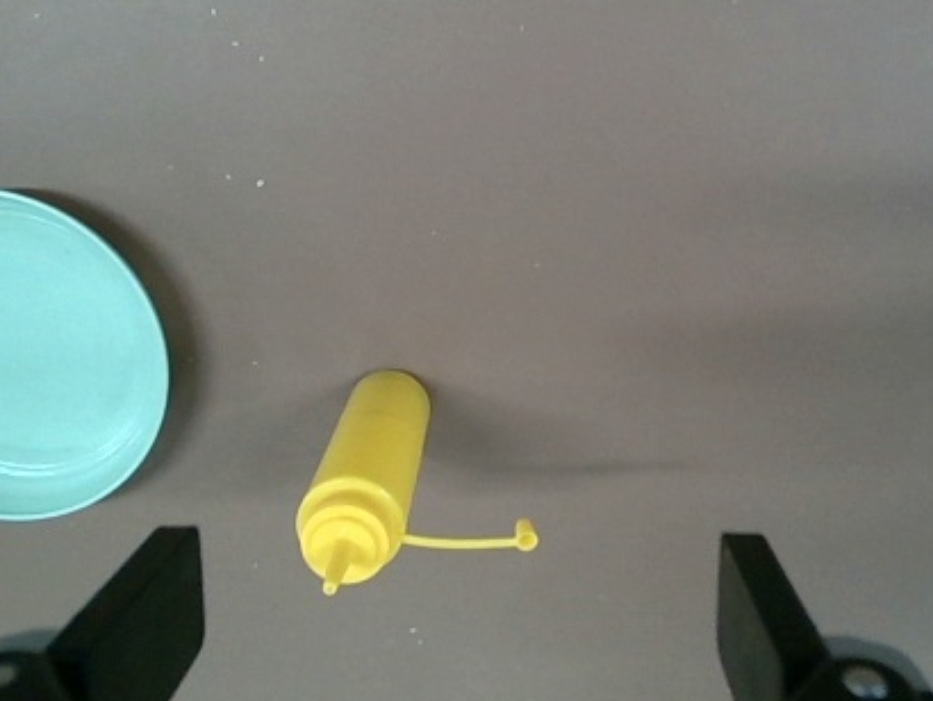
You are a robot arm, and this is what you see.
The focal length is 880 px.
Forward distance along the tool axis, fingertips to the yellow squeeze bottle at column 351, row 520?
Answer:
20.3 centimeters.
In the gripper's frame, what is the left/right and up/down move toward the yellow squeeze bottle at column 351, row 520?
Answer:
Left: 6.2 centimeters and down: 8.8 centimeters.
